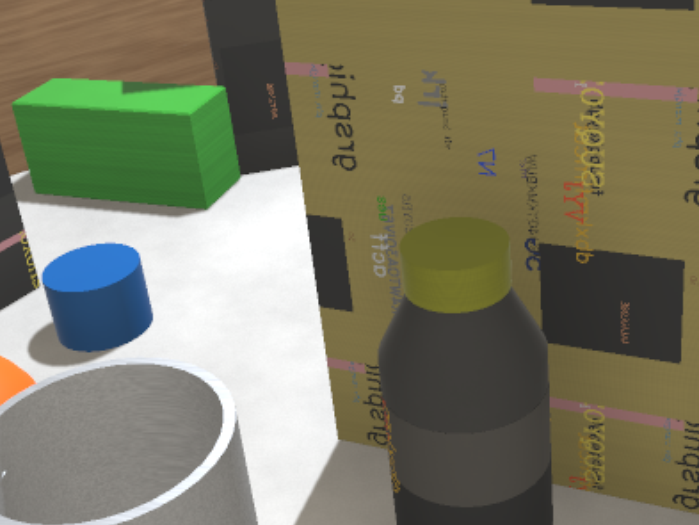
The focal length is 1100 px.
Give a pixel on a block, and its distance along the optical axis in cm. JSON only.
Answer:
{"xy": [128, 141], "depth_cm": 58.6}

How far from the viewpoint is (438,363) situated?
0.963 feet

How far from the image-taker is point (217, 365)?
46.0 centimetres

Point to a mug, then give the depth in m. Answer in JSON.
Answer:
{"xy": [100, 468], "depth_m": 0.308}

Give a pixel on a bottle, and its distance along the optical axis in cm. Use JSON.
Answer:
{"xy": [466, 420], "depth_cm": 29.6}

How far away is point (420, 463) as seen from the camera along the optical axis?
12.17 inches

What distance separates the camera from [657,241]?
0.31 m

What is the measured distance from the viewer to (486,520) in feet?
1.03

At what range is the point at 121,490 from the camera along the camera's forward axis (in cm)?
31.3

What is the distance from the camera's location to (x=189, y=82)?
2.828ft

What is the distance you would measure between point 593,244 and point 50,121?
14.58 inches

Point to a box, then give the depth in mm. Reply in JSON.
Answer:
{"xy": [593, 102], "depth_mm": 299}

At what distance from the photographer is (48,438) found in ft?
0.97

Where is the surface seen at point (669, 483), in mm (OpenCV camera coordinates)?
(103, 71, 352)

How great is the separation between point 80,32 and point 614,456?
1.880 ft

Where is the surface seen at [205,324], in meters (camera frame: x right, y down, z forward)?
(-0.063, 0.027, 0.489)

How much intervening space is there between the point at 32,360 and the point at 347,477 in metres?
0.17
